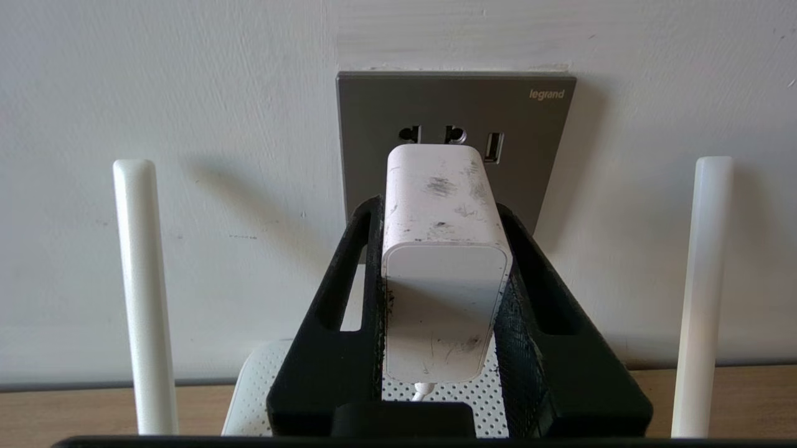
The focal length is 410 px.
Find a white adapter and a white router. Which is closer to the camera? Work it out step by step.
White adapter: pixel (445, 249), depth: about 9.2 cm
White router: pixel (258, 386), depth: about 20.8 cm
Comparison: 9.2 < 20.8
Closer: white adapter
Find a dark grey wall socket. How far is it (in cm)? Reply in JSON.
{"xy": [454, 118], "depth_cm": 14.9}
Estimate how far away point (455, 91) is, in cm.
14.3
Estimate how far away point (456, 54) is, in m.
0.143
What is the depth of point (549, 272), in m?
0.097
